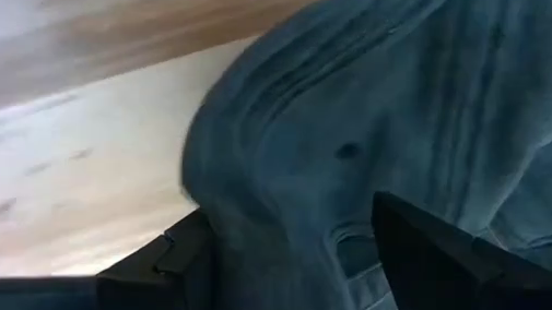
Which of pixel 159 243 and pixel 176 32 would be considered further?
pixel 176 32

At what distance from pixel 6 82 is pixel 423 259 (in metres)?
0.119

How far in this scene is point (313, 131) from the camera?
0.118m

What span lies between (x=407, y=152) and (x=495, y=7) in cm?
5.3

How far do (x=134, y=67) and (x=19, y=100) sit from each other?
0.036 m

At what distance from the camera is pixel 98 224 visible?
0.479ft

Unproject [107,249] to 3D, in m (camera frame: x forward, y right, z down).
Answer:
(0.158, -0.075, 0.042)

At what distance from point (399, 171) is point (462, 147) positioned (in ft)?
0.077

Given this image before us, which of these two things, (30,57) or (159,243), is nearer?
(159,243)

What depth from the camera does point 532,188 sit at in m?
0.145

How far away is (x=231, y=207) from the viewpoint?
0.311ft

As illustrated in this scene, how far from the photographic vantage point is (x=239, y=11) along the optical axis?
0.098m

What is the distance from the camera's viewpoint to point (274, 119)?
113 mm

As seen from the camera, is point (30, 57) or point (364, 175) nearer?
point (30, 57)

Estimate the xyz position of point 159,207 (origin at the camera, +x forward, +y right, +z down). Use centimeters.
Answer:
(14.6, -4.8, 2.2)

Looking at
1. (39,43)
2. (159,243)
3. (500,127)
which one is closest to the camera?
(159,243)

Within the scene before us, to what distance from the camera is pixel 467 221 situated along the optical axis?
0.136 m

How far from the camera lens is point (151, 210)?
0.479 feet

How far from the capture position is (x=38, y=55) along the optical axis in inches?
3.80

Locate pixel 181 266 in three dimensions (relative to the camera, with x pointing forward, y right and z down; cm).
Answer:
(6.3, -1.7, 2.0)

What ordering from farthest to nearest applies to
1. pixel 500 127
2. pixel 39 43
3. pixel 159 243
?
pixel 500 127
pixel 39 43
pixel 159 243

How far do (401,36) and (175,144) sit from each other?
8.3 cm

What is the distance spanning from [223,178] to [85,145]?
0.169ft
